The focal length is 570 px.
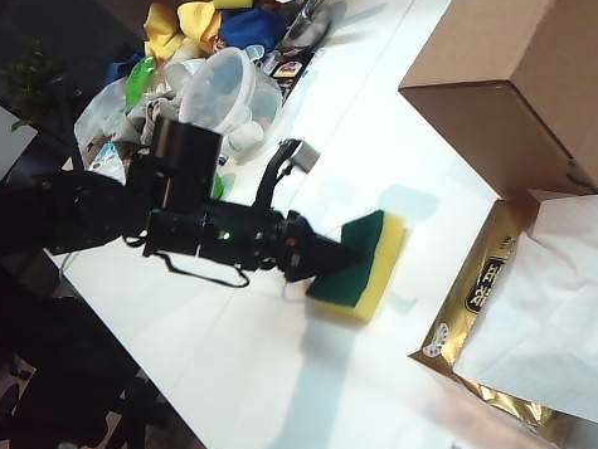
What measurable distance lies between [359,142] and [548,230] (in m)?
0.369

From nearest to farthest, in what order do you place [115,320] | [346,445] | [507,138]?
[507,138]
[346,445]
[115,320]

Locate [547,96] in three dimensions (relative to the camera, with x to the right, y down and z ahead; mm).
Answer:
(129, -67, 295)

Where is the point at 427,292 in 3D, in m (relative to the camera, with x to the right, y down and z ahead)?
(0.110, 0.058, 0.485)

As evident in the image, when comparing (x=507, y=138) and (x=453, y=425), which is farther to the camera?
(x=453, y=425)

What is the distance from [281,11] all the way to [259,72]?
0.952 feet

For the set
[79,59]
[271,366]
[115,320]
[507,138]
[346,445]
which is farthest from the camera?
[79,59]

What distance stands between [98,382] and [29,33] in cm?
275.8

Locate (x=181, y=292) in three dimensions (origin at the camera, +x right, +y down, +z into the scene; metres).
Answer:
(-0.167, 0.097, 0.823)

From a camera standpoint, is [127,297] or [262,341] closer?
[262,341]

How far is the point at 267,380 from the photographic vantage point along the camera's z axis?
0.576 meters

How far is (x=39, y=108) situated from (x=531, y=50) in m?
1.565

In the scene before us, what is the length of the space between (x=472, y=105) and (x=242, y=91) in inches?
23.15

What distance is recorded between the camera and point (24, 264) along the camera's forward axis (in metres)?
3.484

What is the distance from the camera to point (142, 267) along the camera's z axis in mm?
977

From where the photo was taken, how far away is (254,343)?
0.626 meters

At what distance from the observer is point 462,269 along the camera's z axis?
39.5 centimetres

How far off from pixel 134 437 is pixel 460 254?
186.0cm

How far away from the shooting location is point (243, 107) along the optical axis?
33.81 inches

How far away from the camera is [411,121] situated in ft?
2.097

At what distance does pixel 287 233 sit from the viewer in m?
0.503

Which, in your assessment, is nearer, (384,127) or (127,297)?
(384,127)

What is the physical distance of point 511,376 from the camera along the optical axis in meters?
0.327
